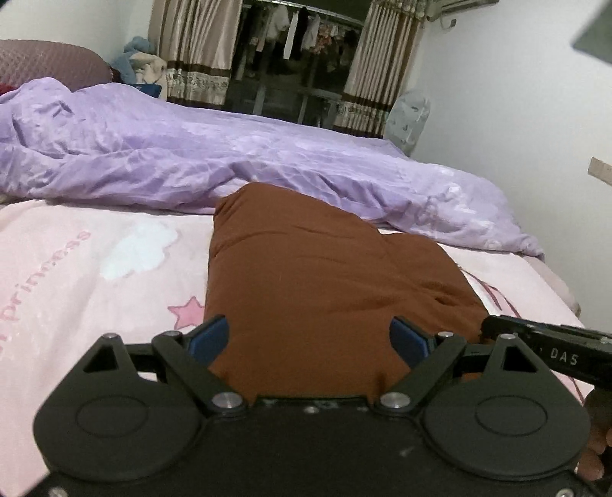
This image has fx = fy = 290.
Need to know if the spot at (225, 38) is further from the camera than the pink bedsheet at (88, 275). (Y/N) Y.
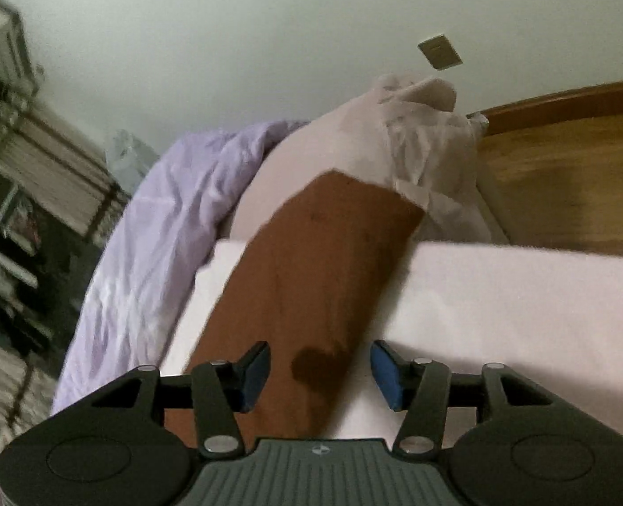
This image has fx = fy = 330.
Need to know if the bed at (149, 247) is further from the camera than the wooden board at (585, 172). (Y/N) N.
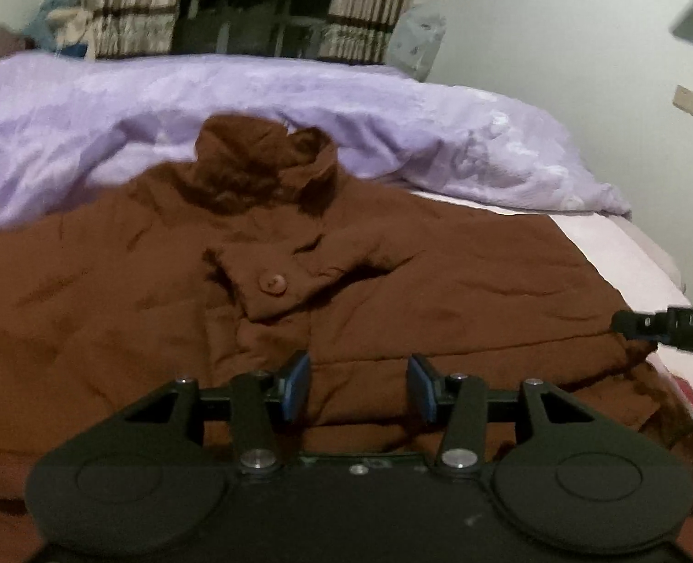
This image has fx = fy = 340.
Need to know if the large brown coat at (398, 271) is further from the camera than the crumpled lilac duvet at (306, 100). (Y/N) N.
